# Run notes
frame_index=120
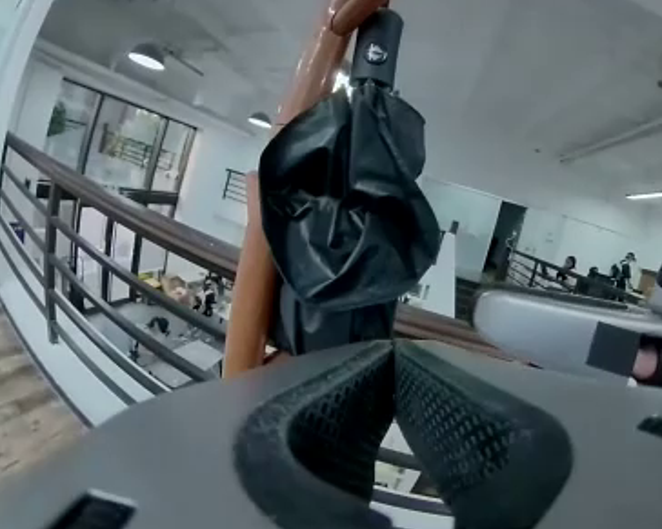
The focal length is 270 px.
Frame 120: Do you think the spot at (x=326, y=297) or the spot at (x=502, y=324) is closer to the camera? It's the spot at (x=502, y=324).
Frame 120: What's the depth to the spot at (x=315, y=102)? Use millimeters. Estimated at 162 mm.
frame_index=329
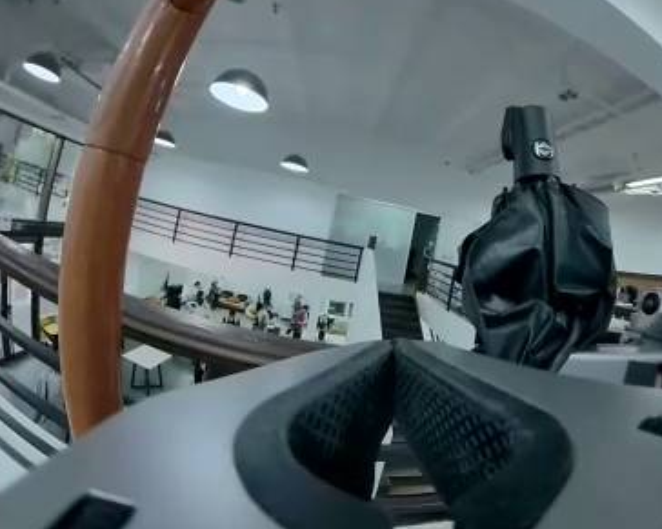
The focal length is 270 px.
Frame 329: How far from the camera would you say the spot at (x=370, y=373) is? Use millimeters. Estimated at 100 mm.
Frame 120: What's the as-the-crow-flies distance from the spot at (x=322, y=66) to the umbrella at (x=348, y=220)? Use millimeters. It's about 110 mm.
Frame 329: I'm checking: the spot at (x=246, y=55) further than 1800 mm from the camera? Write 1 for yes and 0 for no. 1
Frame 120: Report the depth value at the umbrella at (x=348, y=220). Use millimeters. Its depth is about 157 mm.
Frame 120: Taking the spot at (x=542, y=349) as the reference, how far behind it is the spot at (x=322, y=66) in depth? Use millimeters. Around 67 mm deeper.
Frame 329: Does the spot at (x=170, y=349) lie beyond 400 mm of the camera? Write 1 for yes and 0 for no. 1
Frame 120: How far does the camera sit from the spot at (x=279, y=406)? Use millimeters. About 76 mm from the camera.
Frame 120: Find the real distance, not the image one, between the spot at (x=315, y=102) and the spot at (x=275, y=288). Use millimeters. Just about 132 mm.
